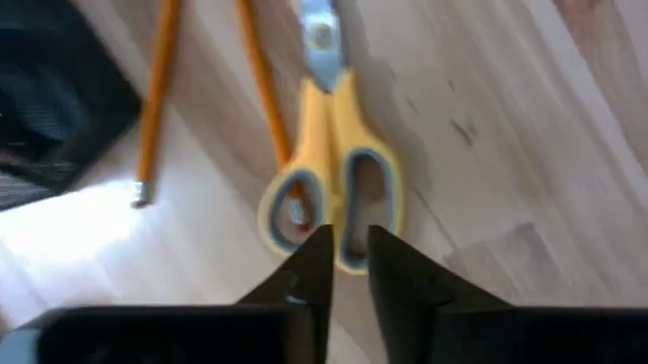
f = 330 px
Moving the yellow-handled scissors at <336, 141> toward the orange pencil at <169, 41>: is that a move to the left or to the right in this view? -> left
In the displayed image, does the yellow-handled scissors at <336, 141> lie down or up relative to the orange pencil at <169, 41>? -> down
